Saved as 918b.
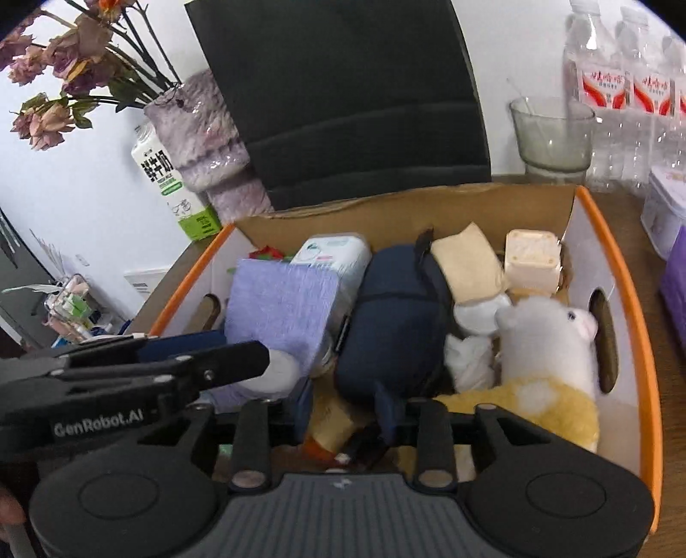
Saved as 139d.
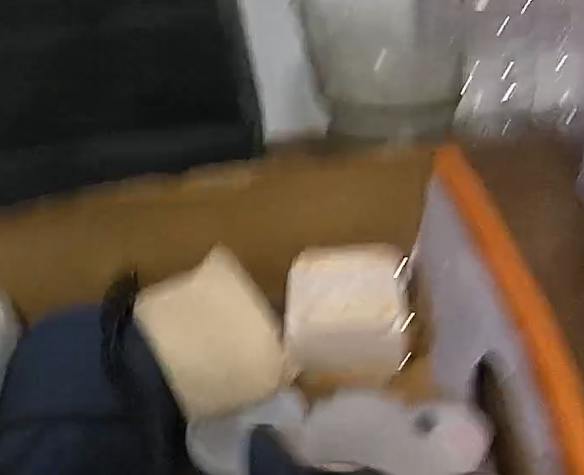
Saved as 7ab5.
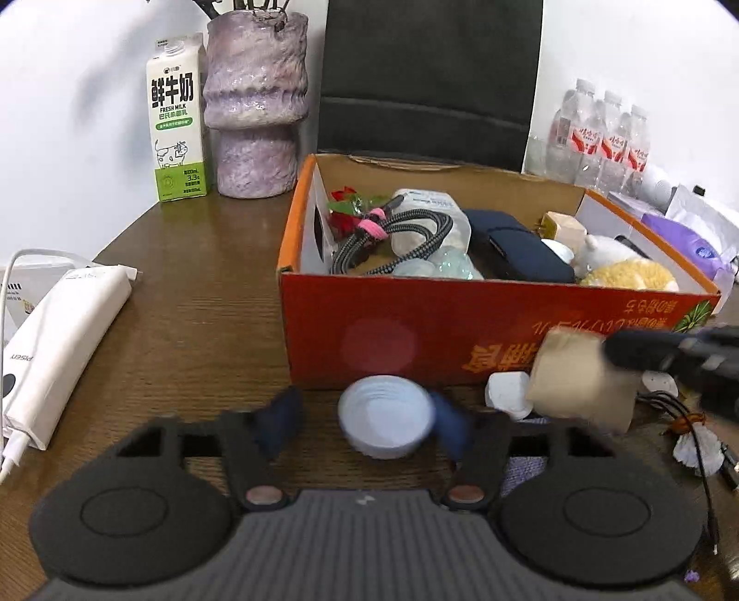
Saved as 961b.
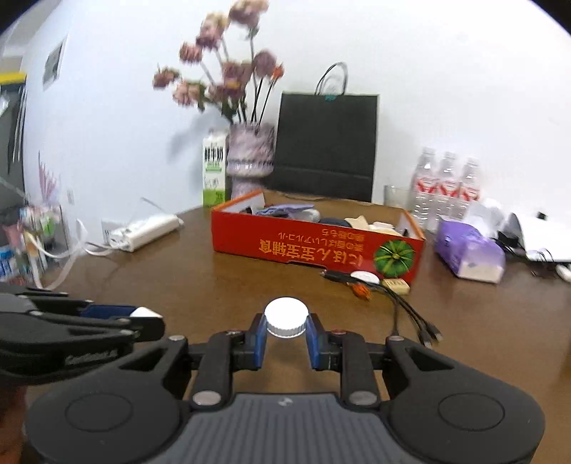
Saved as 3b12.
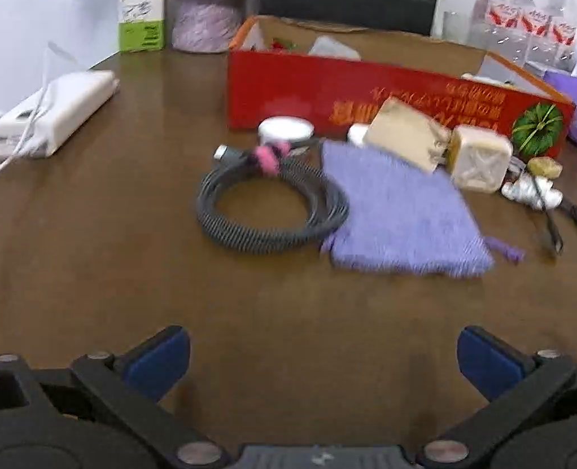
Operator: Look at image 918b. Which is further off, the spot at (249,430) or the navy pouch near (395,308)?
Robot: The navy pouch near (395,308) lies farther out.
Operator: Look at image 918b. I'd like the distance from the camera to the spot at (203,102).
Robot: It's about 11.2 in away.
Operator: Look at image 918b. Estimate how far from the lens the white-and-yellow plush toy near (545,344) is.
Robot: 5.4 in or so.
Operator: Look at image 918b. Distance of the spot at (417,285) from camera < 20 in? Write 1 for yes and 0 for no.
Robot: 1
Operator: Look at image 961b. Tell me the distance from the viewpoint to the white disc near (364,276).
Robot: Estimated at 13.7 in.
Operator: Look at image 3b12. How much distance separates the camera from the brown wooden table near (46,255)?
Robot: 8.0 in.
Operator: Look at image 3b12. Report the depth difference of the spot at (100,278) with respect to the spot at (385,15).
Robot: Depth difference is -13.0 in.
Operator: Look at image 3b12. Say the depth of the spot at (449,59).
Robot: I'd say 19.8 in.
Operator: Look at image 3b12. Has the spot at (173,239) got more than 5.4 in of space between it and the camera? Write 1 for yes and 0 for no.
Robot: 1
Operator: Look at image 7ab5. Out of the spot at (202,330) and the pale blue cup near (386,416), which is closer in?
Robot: The pale blue cup near (386,416) is nearer the lens.
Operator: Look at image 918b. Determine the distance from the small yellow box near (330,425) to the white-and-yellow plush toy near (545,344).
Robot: It comes to 5.1 in.
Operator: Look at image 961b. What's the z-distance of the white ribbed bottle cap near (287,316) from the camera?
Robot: Around 5.6 in.
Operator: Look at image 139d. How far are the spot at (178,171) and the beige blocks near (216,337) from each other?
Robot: Best guess: 3.9 in.
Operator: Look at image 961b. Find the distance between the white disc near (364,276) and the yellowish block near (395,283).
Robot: Best guess: 1.7 in.
